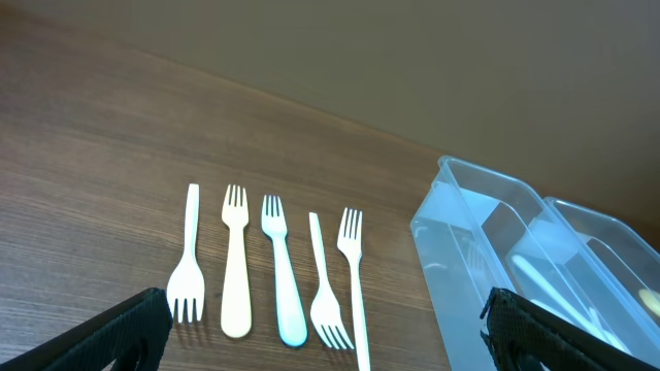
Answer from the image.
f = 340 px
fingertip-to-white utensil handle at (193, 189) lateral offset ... Left: 14.1 centimetres.
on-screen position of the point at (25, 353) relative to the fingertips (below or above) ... Below.
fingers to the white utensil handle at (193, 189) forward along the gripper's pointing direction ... 23.4 centimetres.
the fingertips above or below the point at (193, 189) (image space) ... Below.
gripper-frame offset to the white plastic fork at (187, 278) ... Left: 11.1 centimetres, down: 10.6 centimetres and forward: 13.0 centimetres.
